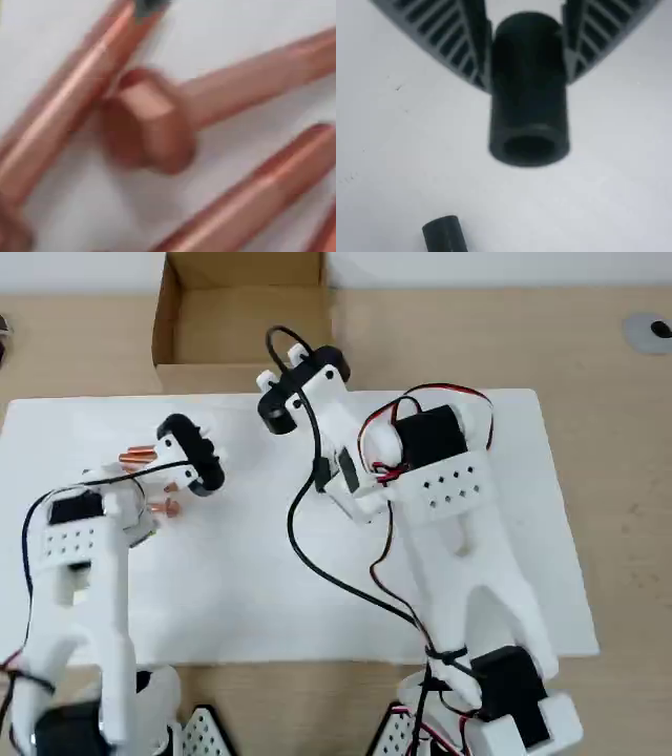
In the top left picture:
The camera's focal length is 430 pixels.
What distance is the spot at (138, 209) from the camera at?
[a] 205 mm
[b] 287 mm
a
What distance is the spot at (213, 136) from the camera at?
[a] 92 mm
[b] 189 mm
b
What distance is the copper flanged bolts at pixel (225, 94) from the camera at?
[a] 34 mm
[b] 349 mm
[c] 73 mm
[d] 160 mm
d
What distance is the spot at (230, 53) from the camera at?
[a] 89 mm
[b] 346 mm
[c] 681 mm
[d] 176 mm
d
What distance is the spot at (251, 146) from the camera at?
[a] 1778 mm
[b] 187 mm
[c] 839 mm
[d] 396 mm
b
